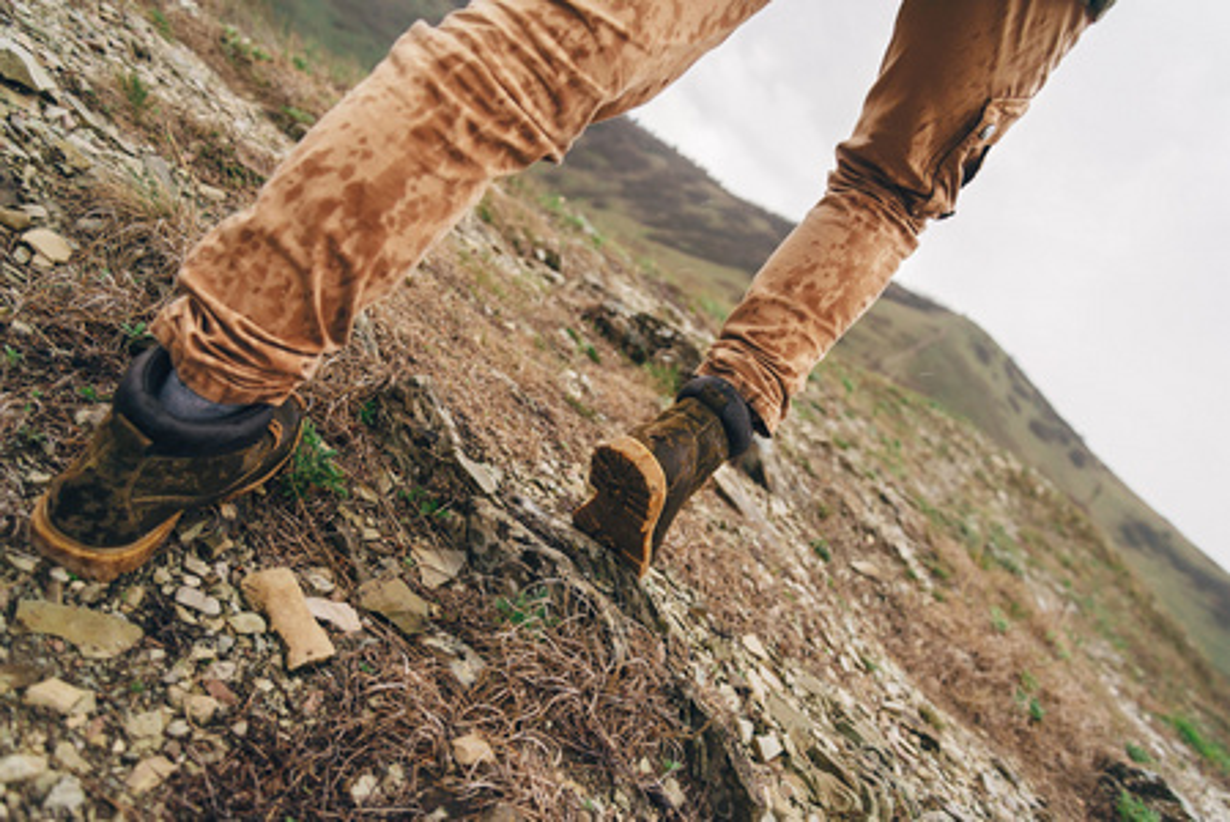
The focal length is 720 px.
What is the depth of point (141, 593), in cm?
59.9
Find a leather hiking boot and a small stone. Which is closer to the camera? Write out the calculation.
Leather hiking boot: pixel (154, 475), depth: about 58.0 cm
Small stone: pixel (289, 615), depth: about 64.9 cm
Depths: 58.0 < 64.9
Closer: leather hiking boot
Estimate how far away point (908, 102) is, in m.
0.84
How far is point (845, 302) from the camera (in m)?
0.89
